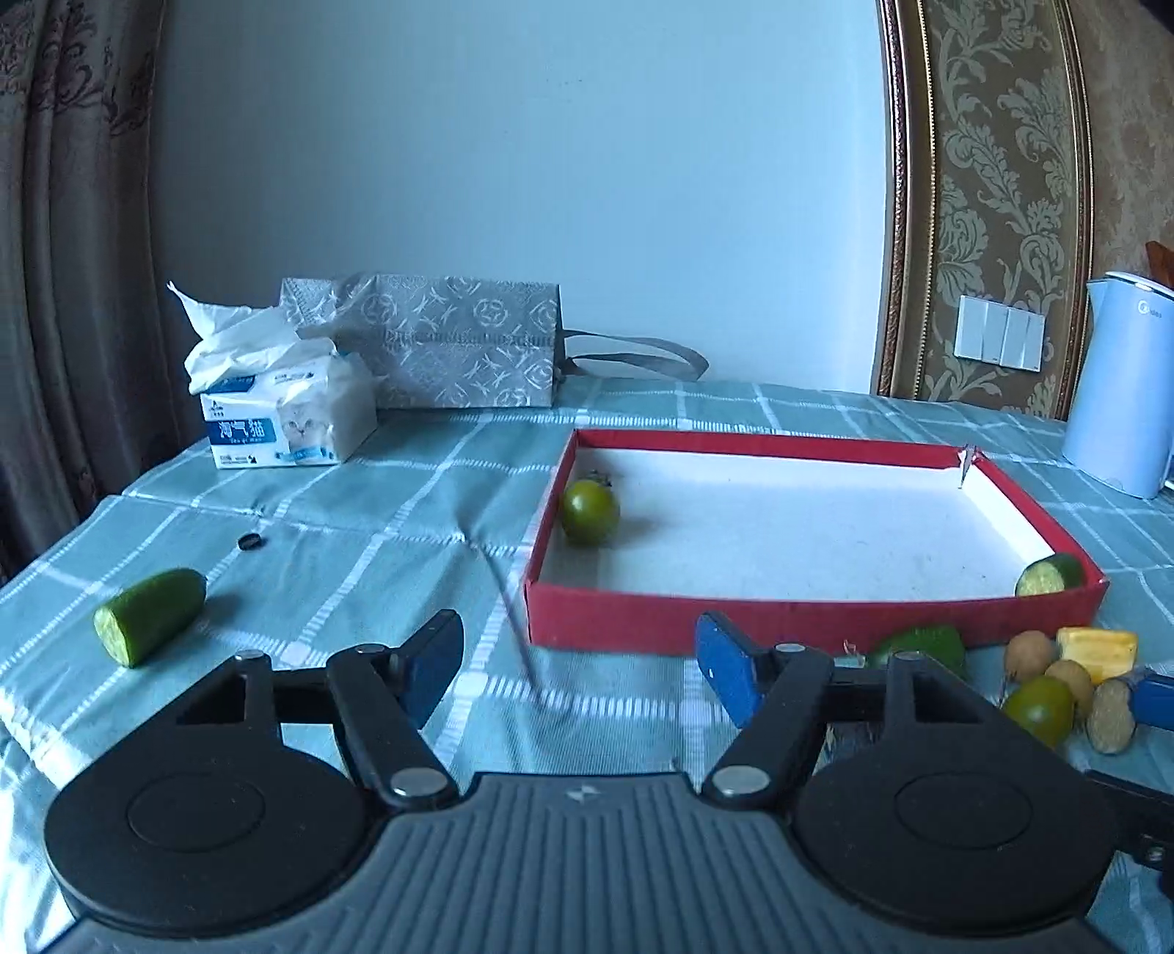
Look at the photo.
Input: If you moved each item into the custom-cut foam slot meant for the other, which would refuse to go in, the green tomato @ 588,514 or the tissue pack @ 299,415?
Options: the tissue pack | the green tomato
Output: the tissue pack
Input: If you extend the line from the green tomato @ 588,514 through the tissue pack @ 299,415 beyond the tissue pack @ 299,415, does it keep heading left or right horizontally?
Options: right | left
Output: left
Input: From one position equally far from both, which of the tissue pack @ 299,415 or the green tomato @ 588,514 would still fit entirely in the frame at a tighter zoom?
Options: the tissue pack | the green tomato
Output: the green tomato
Input: Listing them left to right as the camera sees them, which should I name first, the tissue pack @ 299,415 or the green tomato @ 588,514?
Options: the green tomato | the tissue pack
Output: the tissue pack
